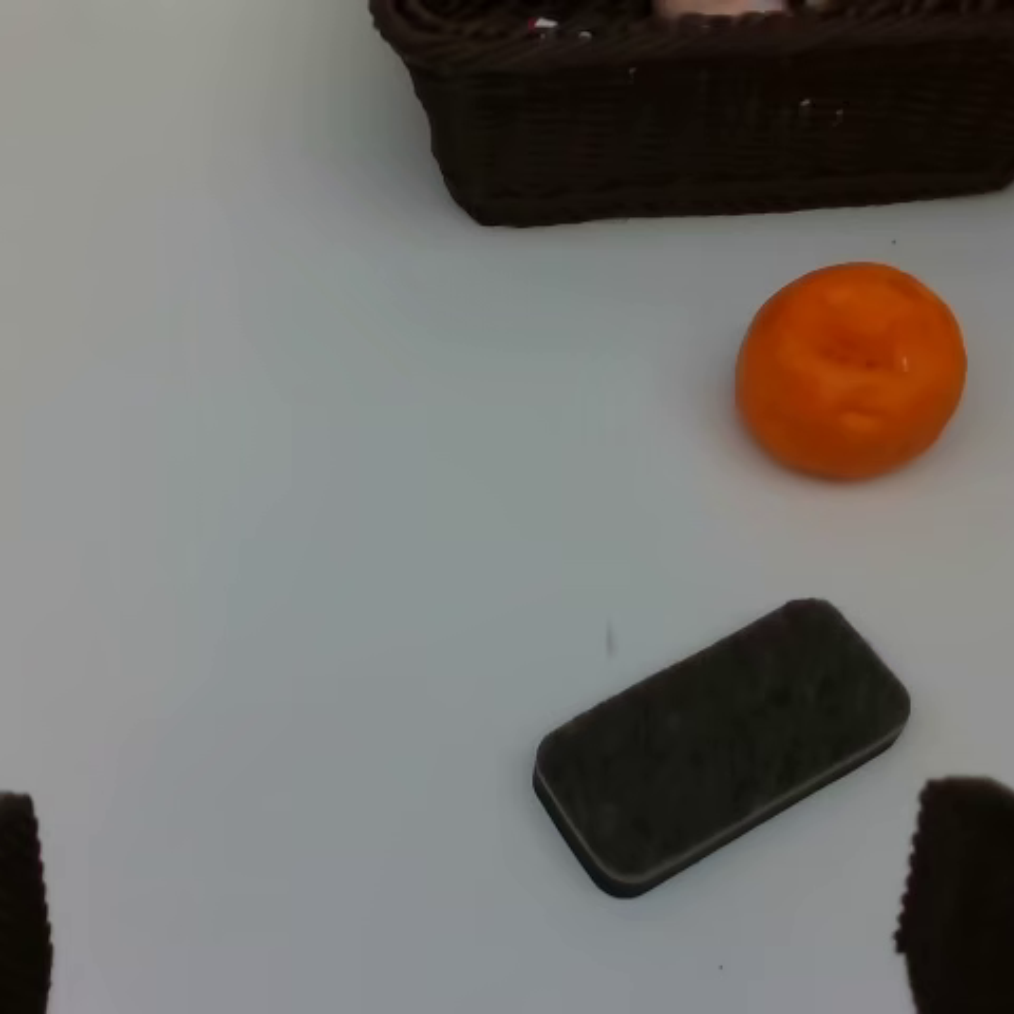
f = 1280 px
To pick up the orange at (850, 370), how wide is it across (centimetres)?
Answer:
7.4 cm
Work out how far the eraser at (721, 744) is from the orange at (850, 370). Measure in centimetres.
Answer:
13.2 cm
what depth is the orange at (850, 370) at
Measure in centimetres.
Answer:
42.0 cm
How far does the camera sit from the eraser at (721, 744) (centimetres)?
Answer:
37.8 cm
